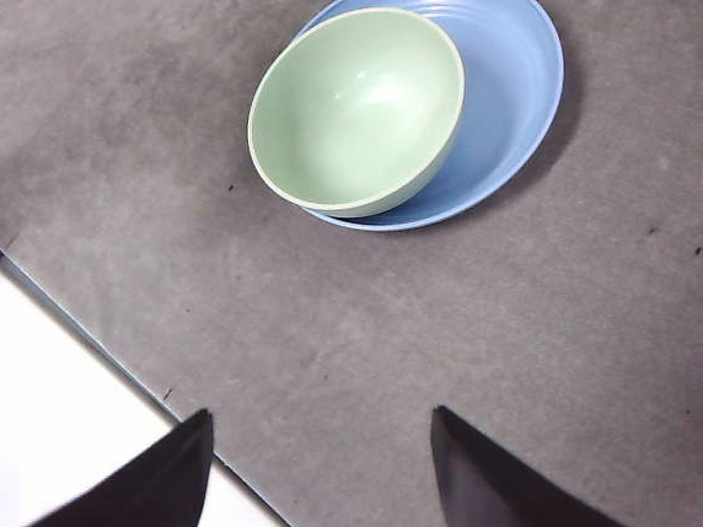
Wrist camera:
[request] Is the green bowl seen at (354, 113) to your left, gripper-wise? (Y/N)
[reply] N
[request] How far forward along the tool axis does the green bowl seen at (354, 113) sit relative to the gripper's fingertips? Tell me briefly.
[reply] 306 millimetres.
[request] Which way is the plate seen at (508, 42) from the gripper, left or right? Tell me briefly.
[reply] Right, no doubt.
[request] you need to point at the plate seen at (508, 42) - up or down in your camera picture? Tell me briefly.
[reply] Move up in the image.
